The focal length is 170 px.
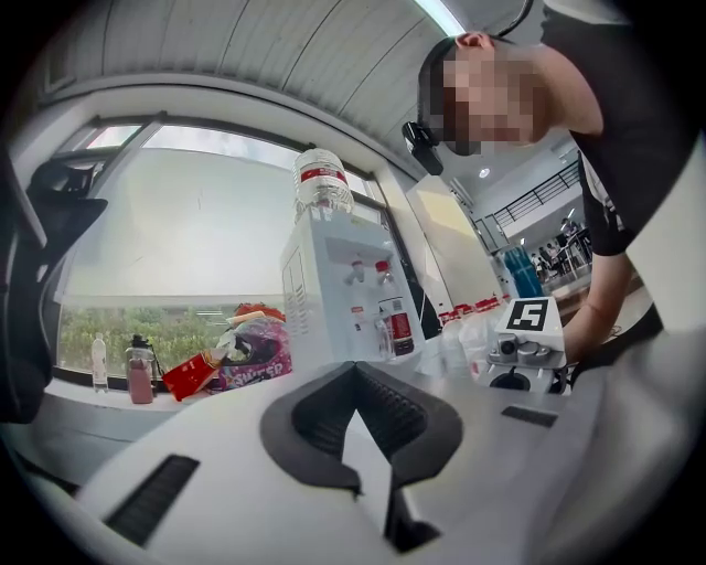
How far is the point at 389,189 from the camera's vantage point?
6.058ft

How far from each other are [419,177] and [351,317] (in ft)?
9.836

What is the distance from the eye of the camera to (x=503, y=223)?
4889 mm

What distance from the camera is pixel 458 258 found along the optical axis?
1.250 m

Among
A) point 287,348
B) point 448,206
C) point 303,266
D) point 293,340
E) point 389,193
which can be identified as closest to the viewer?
point 303,266

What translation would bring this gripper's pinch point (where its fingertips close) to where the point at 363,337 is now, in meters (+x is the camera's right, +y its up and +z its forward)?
(0.014, -0.061, 0.224)

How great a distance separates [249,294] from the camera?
2.581 ft

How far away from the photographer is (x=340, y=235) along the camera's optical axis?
0.391m

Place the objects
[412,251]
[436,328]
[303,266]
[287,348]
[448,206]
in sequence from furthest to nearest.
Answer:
[412,251], [448,206], [436,328], [287,348], [303,266]

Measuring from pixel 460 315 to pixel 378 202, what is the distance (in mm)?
1499

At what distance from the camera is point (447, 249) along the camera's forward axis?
1331mm

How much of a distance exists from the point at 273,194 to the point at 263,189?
0.088 meters

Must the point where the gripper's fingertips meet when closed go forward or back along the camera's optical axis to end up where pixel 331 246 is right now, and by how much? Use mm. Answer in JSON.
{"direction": "forward", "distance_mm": 270}

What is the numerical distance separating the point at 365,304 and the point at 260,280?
0.701 meters

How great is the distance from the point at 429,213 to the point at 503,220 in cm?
632.2

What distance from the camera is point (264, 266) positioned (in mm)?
886

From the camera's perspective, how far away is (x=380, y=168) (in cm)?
197.9

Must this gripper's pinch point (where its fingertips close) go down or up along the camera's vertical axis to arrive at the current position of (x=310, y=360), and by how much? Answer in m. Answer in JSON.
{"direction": "down", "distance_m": 0.124}

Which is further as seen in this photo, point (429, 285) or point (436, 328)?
point (429, 285)

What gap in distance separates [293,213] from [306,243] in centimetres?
94.1

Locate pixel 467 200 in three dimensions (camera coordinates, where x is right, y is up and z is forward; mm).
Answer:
(4600, 3296, 5550)

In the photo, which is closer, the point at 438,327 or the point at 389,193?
the point at 438,327

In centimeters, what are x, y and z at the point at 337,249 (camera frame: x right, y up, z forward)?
(-3.8, 7.6, 39.1)

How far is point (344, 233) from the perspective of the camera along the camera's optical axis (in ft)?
1.322

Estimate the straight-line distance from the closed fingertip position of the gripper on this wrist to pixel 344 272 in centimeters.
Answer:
30.2

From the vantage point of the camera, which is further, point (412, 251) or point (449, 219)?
point (412, 251)

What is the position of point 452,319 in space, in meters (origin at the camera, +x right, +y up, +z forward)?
(0.603, -0.227, 0.905)
